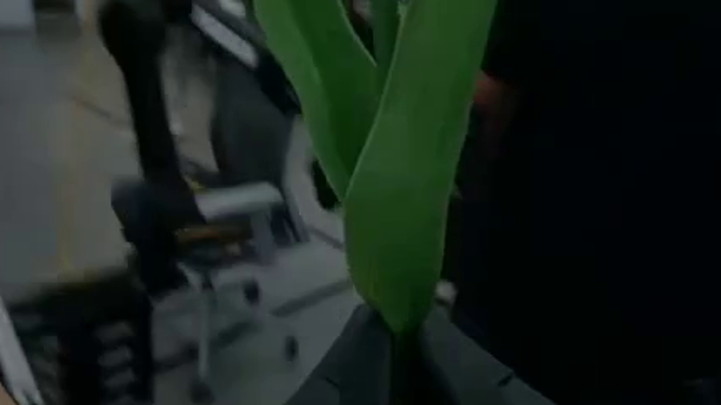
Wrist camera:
(1) please estimate depth for pixel <251, 138>
A rough figure will do. Reply in plain English.
Solution: Maybe 1.8 meters.
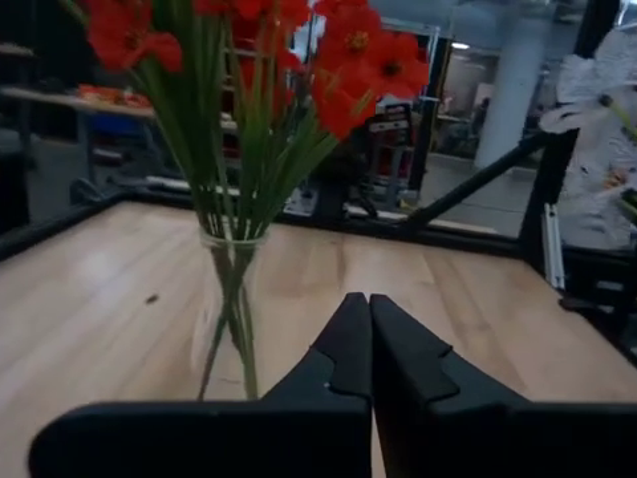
(2) please estimate depth for pixel <416, 291>
A rough figure will do. Reply in plain English.
Solution: Maybe 0.6 meters.
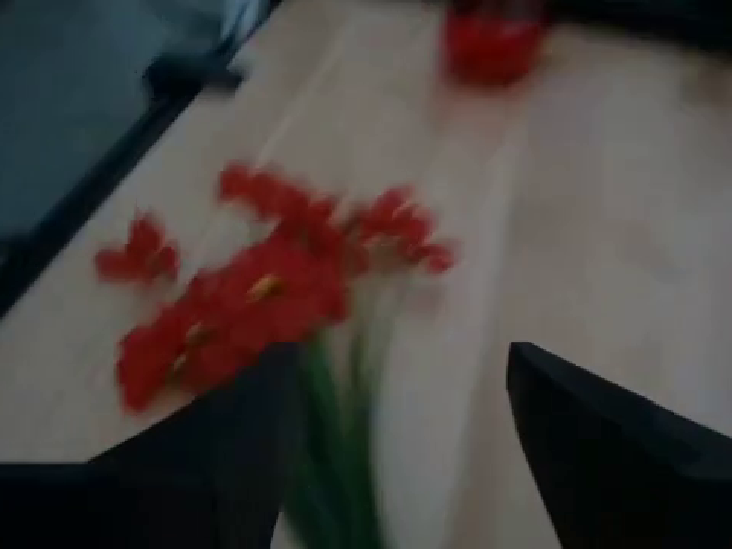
(3) please estimate depth for pixel <46, 267>
A rough figure will do. Reply in plain English.
Solution: Maybe 0.2 meters.
